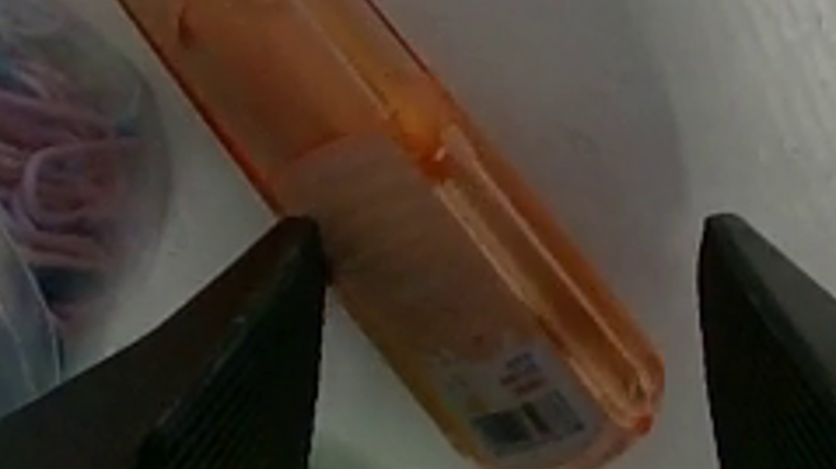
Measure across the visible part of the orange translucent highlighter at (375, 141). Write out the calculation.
True span ≈ 2.2 cm
Opposite edges: (282, 215), (444, 87)
Span in pixels = √((444 - 282)² + (215 - 87)²) = 206 px
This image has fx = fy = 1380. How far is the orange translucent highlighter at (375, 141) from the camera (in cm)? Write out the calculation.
Depth = focal length × true span / span in pixels = 1380 × 2.2 / 206 = 14.7 cm
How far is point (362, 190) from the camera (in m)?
0.142
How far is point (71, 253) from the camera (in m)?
0.134
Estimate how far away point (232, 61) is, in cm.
13.9
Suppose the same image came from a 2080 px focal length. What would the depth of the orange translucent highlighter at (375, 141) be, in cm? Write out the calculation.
Depth = focal length × true span / span in pixels = 2080 × 2.2 / 206 = 22.2 cm
